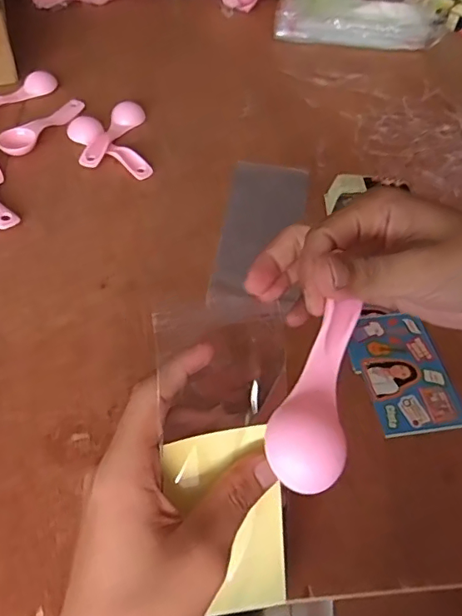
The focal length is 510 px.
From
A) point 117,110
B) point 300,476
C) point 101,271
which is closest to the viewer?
point 300,476

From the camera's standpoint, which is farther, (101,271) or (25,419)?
(101,271)

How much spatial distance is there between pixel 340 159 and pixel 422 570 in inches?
14.50

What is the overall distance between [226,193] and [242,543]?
296mm

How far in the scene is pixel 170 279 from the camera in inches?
15.59

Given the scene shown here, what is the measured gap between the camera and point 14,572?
27.4 cm

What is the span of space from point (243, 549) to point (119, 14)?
2.351 feet

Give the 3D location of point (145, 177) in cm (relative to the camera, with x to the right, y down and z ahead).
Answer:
(-8.2, -12.5, 47.8)

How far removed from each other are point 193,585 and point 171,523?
25 millimetres

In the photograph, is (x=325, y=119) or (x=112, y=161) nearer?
(x=112, y=161)

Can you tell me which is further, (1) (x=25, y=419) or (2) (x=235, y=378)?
(1) (x=25, y=419)

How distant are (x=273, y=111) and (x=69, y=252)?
297 mm

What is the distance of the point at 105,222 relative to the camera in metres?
0.43

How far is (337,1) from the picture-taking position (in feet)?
2.35

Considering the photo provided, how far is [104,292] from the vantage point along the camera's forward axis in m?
0.39

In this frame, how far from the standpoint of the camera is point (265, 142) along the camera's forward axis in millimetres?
529

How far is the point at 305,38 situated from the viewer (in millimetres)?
670

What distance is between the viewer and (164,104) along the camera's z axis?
551 millimetres

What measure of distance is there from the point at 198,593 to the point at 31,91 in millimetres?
542

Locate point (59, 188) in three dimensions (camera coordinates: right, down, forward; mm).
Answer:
(-158, -110, 459)

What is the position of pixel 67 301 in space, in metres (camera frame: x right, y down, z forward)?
(-0.124, -0.005, 0.384)

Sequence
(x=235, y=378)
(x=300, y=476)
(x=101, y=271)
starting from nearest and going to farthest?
(x=300, y=476)
(x=235, y=378)
(x=101, y=271)

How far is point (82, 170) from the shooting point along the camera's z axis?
0.47m
